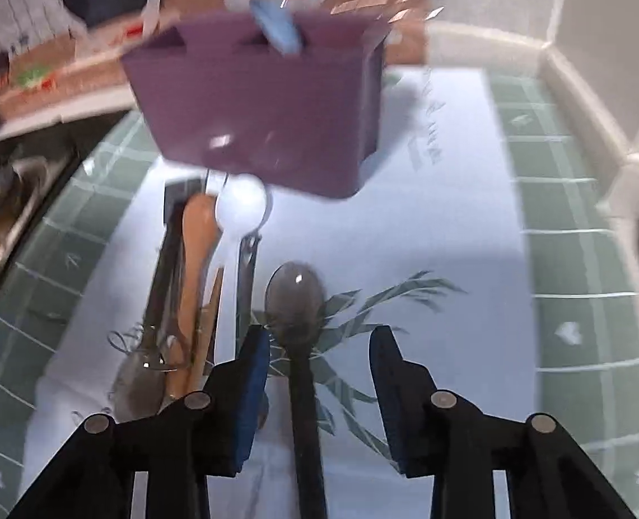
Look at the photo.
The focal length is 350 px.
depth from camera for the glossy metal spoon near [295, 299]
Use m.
~0.189 metres
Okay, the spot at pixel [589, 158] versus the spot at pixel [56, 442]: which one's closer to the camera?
the spot at pixel [56, 442]
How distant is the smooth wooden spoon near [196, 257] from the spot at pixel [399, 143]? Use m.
~0.178 metres
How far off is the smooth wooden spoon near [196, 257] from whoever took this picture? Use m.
~0.212 metres
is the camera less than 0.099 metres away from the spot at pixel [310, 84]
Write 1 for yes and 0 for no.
0
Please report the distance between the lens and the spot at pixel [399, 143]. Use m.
~0.262 metres
